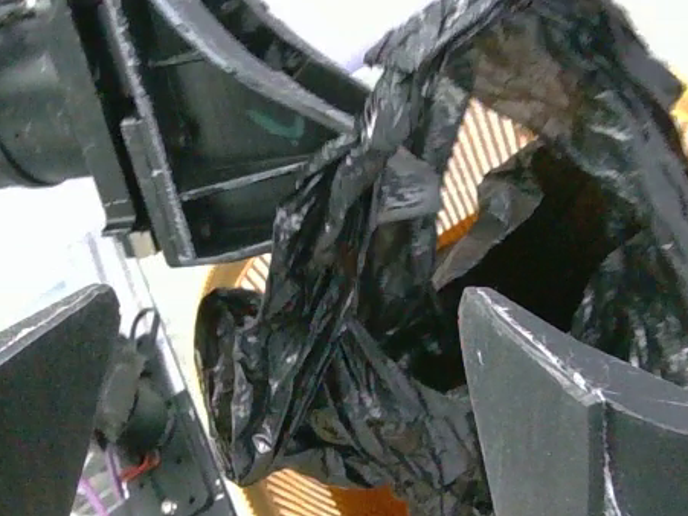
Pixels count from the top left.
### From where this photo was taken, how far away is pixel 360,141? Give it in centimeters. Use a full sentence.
The distance from the camera to pixel 360,141 is 16.3cm.

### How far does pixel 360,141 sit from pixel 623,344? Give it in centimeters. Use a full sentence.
As the crow flies, pixel 623,344 to pixel 360,141 is 11.6cm.

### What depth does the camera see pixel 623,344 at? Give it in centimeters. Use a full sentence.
Pixel 623,344 sits 21.8cm from the camera.

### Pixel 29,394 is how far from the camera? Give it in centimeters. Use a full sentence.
Relative to the camera, pixel 29,394 sits at a depth of 10.4cm.

